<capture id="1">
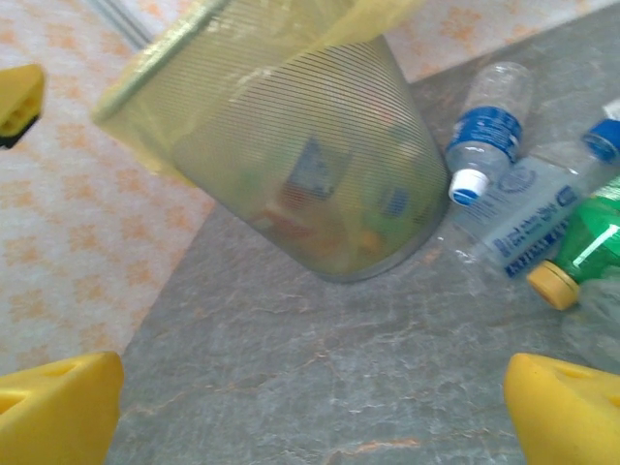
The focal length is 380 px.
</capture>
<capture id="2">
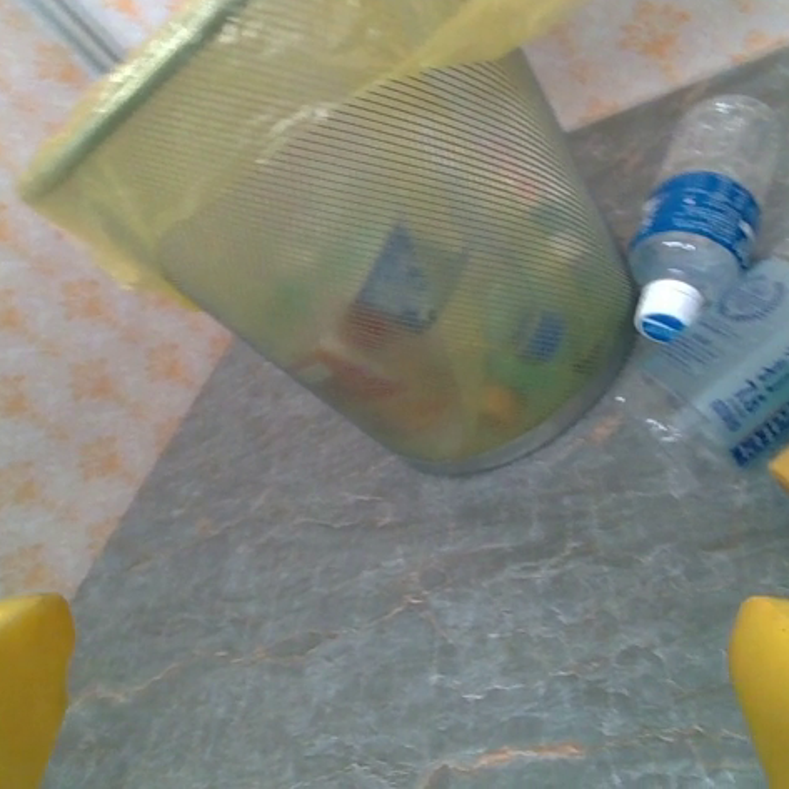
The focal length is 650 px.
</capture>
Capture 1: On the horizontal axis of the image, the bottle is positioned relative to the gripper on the right.
